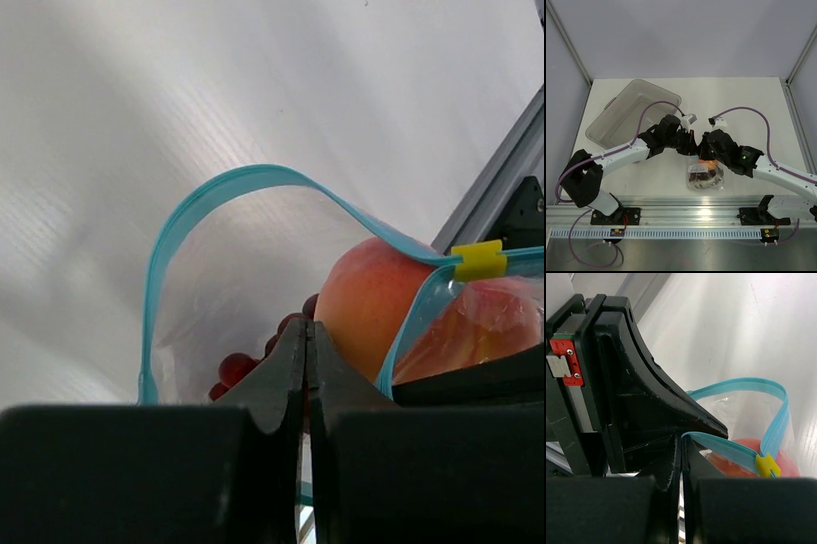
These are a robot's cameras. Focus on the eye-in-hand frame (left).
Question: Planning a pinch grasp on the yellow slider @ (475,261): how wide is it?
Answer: about 14 millimeters

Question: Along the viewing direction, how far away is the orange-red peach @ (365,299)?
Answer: about 138 millimeters

